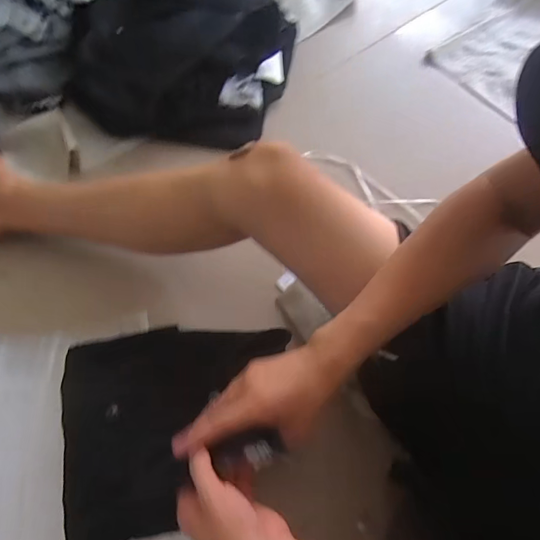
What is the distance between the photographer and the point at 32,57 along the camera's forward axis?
76.6 centimetres

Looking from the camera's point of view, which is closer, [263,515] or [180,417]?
[263,515]

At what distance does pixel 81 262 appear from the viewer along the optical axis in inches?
24.78

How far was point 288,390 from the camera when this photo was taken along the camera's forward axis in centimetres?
40.6

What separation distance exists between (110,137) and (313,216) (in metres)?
0.466

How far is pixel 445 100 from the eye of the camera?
3.017 feet

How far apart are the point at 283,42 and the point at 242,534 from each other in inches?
37.86

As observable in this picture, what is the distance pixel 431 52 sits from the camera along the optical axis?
3.156 feet

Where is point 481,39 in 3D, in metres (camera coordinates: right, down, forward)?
(0.492, -0.532, 1.011)

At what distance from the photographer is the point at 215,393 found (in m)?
0.513

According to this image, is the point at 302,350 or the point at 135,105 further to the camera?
the point at 135,105

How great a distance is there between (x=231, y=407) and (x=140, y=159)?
0.521 meters

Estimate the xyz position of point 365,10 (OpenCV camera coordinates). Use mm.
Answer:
(222, -612, 1023)

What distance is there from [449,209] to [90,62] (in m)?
0.663

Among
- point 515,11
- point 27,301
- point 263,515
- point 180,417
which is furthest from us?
point 515,11

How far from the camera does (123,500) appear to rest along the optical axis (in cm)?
40.1

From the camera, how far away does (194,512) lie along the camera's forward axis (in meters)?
0.352

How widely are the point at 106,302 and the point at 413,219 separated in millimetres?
573

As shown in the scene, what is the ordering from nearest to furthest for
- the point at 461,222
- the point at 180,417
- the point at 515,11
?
the point at 461,222 → the point at 180,417 → the point at 515,11

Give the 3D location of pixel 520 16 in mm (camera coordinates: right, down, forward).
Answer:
(612, -612, 1068)

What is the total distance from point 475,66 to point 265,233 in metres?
0.774

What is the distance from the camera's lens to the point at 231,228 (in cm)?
53.9

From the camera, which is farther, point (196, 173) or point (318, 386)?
point (196, 173)
